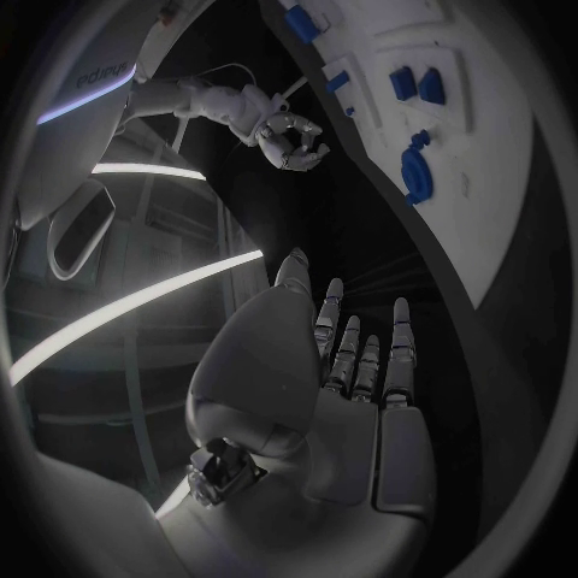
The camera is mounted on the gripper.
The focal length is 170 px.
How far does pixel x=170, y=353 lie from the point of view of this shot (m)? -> It's 1.618 m away.
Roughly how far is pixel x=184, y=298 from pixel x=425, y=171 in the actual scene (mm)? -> About 2443 mm apart.
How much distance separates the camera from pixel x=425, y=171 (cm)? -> Looks like 12.0 cm.
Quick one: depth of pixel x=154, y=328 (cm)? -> The camera is 153.7 cm from pixel x=154, y=328.
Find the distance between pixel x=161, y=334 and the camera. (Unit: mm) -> I'd estimate 1592 mm.
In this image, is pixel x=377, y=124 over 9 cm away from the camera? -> yes
